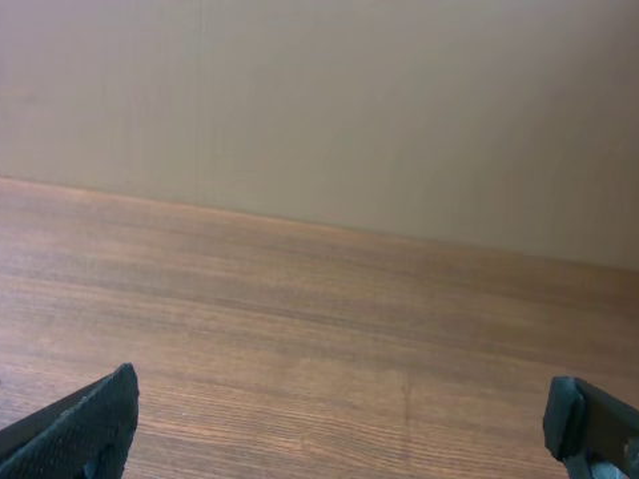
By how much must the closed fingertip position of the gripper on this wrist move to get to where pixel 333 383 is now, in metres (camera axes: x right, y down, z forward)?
(0.006, 0.083, 0.256)

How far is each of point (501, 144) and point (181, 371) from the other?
0.475m

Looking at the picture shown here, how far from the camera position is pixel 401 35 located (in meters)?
0.524

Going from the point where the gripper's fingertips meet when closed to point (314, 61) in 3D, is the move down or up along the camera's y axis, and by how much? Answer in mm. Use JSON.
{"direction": "up", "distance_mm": 260}

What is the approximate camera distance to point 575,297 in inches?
20.51

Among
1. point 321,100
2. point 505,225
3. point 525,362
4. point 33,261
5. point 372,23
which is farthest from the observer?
point 505,225

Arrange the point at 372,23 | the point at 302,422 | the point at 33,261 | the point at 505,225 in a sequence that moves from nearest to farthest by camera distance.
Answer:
the point at 302,422
the point at 33,261
the point at 372,23
the point at 505,225

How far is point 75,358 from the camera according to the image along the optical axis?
350mm

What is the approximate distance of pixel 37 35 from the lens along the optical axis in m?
0.570

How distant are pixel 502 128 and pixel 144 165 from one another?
1.633 ft

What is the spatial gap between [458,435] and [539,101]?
43.4cm

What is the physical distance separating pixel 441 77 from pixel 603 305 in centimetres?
35.1

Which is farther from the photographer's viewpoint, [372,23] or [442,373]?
[372,23]

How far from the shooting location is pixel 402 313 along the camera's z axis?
451 millimetres

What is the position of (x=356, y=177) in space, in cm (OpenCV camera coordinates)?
(5.3, -8.7, 60.4)

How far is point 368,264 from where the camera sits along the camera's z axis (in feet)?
1.776

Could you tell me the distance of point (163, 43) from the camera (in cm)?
55.8

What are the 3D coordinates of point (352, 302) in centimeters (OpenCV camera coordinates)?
(3.6, 6.7, 46.0)

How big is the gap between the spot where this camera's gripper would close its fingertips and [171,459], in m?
0.235

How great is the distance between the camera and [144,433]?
29.4 cm

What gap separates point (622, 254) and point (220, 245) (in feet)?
1.894

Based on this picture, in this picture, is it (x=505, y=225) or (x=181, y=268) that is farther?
(x=505, y=225)

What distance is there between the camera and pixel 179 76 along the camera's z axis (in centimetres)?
57.3

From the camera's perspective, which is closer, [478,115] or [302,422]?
[302,422]

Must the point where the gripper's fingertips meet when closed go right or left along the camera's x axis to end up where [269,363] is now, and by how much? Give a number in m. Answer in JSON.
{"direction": "left", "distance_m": 0.047}

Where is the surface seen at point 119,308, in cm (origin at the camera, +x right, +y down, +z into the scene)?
(-18.4, 6.4, 41.2)

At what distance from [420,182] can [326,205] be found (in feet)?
0.447
